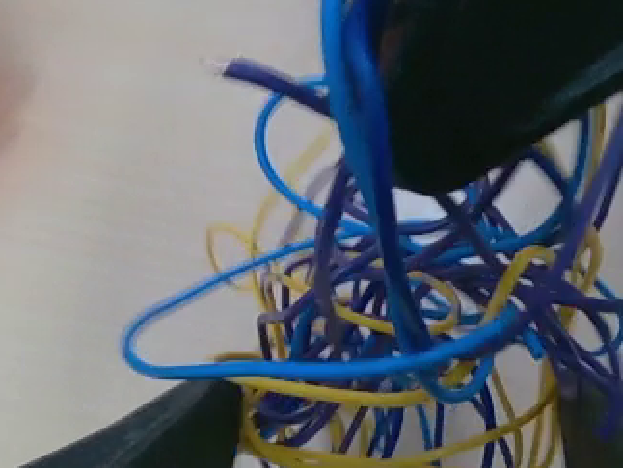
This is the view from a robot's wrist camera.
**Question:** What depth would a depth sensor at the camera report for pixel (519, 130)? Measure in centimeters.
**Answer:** 7 cm.

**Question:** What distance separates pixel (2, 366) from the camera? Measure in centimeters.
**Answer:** 27 cm.

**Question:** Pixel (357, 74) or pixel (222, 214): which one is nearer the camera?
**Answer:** Pixel (357, 74).

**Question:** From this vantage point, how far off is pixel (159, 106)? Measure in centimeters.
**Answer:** 30 cm.

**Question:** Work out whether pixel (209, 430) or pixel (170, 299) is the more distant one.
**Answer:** Pixel (170, 299).

